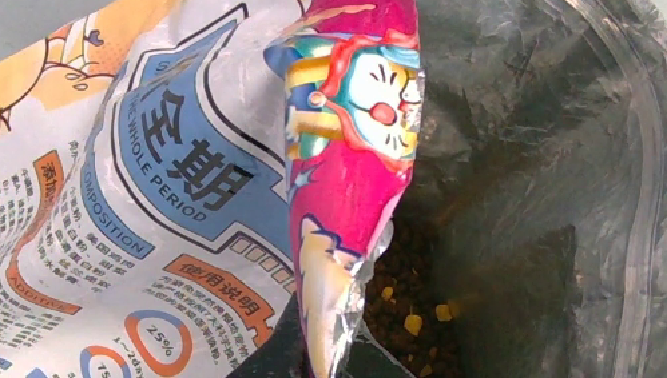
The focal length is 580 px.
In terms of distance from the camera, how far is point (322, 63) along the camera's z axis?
10.2 centimetres

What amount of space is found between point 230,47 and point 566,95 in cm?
13.3

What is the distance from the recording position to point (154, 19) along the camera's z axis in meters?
0.165

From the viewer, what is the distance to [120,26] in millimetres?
172

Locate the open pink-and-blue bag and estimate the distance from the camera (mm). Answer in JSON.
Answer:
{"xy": [165, 178], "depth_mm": 139}

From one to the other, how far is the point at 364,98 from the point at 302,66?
1.3cm

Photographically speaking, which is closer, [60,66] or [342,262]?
[342,262]

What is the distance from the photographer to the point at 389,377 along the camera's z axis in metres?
0.086

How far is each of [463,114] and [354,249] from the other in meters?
0.169

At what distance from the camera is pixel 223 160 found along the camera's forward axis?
133mm

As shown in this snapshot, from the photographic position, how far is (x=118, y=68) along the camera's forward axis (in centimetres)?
16.9

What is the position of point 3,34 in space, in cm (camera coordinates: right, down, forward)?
(-22.1, -10.3, 39.1)

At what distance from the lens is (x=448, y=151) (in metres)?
0.263

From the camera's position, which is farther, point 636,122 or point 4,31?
point 4,31

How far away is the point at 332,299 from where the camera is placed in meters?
0.090

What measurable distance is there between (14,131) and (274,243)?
10.4cm

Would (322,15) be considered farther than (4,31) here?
No

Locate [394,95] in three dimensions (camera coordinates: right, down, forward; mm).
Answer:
(11, -16, 102)
